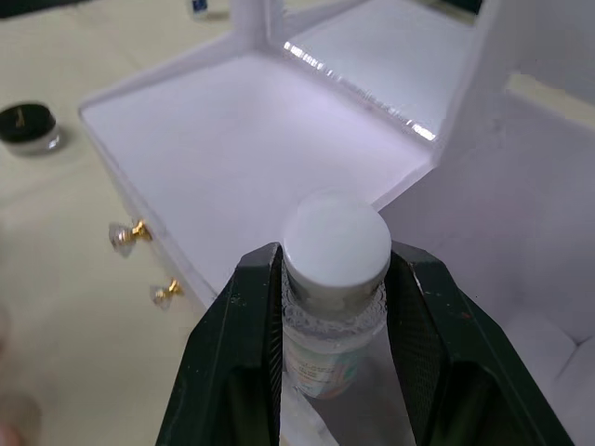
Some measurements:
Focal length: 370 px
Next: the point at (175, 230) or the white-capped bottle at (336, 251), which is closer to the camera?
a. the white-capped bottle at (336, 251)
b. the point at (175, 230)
a
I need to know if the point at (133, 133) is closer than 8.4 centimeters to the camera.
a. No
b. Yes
a
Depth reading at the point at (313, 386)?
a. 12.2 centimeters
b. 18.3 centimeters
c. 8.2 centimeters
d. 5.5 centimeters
a
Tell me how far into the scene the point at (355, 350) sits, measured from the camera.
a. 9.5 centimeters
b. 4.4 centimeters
a
